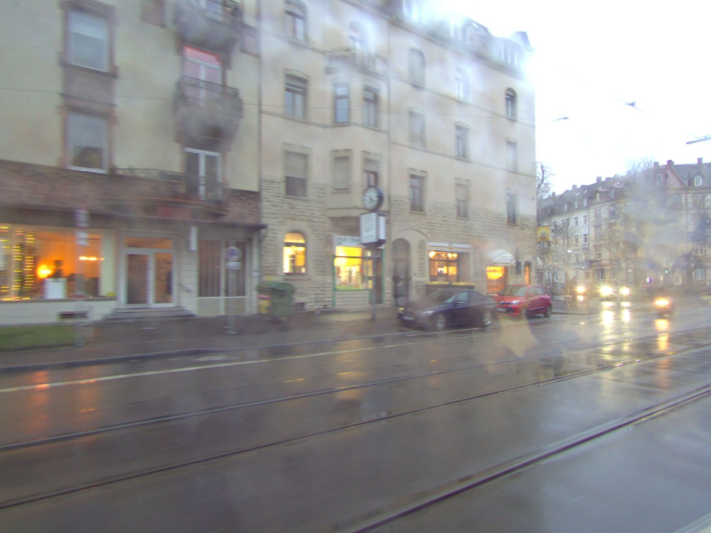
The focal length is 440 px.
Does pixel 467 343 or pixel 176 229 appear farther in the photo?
pixel 176 229

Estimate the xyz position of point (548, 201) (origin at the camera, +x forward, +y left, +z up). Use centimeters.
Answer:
(4645, -2005, 652)

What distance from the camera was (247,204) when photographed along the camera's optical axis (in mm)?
18819

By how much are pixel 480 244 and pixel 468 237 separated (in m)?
1.22

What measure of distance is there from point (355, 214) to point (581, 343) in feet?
42.2

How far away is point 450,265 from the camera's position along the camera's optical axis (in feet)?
92.7

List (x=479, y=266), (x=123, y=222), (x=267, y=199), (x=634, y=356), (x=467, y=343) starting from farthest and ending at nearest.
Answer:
(x=479, y=266)
(x=267, y=199)
(x=123, y=222)
(x=467, y=343)
(x=634, y=356)

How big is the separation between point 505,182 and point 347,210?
1415 centimetres

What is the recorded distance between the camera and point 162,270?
19978 millimetres

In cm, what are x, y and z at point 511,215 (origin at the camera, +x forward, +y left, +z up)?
(3066, -1070, 337)

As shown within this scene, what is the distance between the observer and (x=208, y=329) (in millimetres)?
12842

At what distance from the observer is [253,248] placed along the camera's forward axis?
62.2ft

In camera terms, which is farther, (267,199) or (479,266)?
(479,266)

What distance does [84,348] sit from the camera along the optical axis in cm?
1008

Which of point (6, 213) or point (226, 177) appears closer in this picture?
point (6, 213)

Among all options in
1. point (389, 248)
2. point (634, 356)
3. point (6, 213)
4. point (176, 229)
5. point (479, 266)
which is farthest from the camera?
point (479, 266)

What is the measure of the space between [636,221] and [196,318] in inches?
1724

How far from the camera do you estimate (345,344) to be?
21.3m

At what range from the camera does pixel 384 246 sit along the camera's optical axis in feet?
76.2

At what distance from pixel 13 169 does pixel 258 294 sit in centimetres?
872

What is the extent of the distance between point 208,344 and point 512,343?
24.4ft

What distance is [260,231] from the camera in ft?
62.7

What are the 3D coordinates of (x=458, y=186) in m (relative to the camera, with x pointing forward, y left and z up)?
(27.32, -6.33, 4.73)
